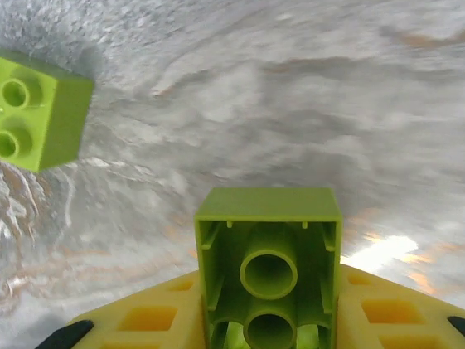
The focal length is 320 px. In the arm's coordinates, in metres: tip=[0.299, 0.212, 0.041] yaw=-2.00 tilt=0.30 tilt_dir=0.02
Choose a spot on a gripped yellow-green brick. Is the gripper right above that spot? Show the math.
Gripped yellow-green brick: pixel (268, 269)
Where the gripper would land: (269, 284)
Gap right in the picture ≈ 0.001 m
Gap up in the picture ≈ 0.009 m
Picture right, in the arm's axes = (cos(yaw), sin(yaw)) = (cos(-2.00), sin(-2.00)) = (-0.416, -0.909)
Picture up, in the arm's axes = (-sin(yaw), cos(yaw)) = (0.909, -0.416)
Move = gap right · picture right + gap up · picture up = 0.001 · (-0.416, -0.909) + 0.009 · (0.909, -0.416) = (0.008, -0.005) m
Goal = tip + move = (0.299, 0.212) + (0.008, -0.005) = (0.307, 0.207) m
Length of the move = √(0.008² + (-0.005)²) = 0.009 m
Lined up (within 0.02 m)? 0.009 < 0.02, so yes
